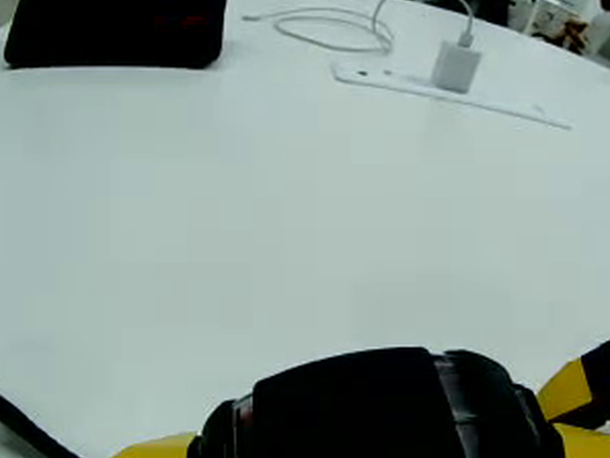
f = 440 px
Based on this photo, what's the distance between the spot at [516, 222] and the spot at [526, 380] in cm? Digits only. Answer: 13
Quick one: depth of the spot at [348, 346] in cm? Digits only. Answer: 18
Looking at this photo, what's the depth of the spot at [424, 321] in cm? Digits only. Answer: 20
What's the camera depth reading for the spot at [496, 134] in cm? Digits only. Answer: 38
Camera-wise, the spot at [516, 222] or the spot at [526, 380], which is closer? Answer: spot at [526, 380]
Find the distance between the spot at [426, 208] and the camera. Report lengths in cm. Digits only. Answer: 27
